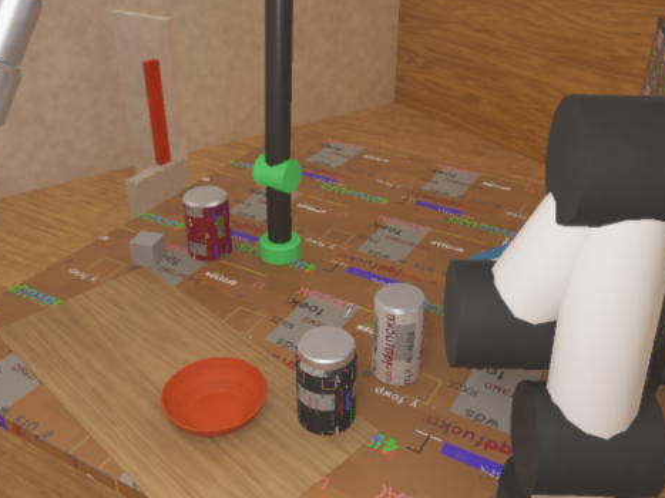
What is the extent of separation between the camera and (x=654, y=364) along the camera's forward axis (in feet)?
2.318

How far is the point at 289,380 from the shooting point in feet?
2.905

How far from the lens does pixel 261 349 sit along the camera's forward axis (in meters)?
0.939

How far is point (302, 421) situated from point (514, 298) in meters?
0.321

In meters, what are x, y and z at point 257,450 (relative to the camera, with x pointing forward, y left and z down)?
(0.786, 0.087, 0.233)

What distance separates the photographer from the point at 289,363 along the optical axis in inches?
36.08

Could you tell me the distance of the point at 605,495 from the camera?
624 mm

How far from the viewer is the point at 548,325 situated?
61.7 cm

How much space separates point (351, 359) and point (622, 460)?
0.294m

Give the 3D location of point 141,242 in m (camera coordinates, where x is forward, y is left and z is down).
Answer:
(1.106, 0.312, -0.010)

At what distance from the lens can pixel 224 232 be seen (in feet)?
3.662

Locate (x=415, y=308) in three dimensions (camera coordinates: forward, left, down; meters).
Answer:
(0.820, -0.100, 0.072)

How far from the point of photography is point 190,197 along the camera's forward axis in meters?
1.096

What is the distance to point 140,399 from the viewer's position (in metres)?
0.856
